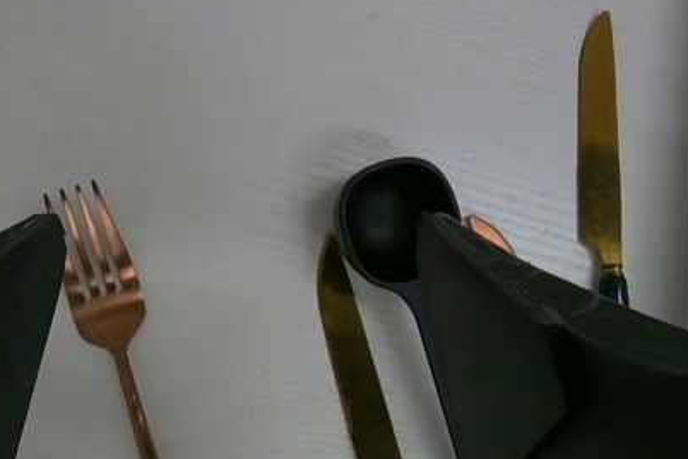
Prompt: How much reach is still needed along the approach axis to get level with the black spoon near (394, 214)? (in centimetres) Digits only.
Response: 6.0

Prompt: Ignoring left-right and up-down, how far ahead of the fingers along the gripper's axis is the copper fork near (115, 310)? (in centimetres) Digits only.
Response: 3.0

Prompt: Which way is the copper fork near (115, 310) from the gripper, left or right?
Response: left

Prompt: How far does the black spoon near (394, 214) sit to either side of the jaws? (in centimetres) Digits only. Positive means right.
Response: 5.6

Prompt: Distance from the end of the fingers to the gold knife near (368, 394), please. (in centimetres) Digits only.
Response: 13.5

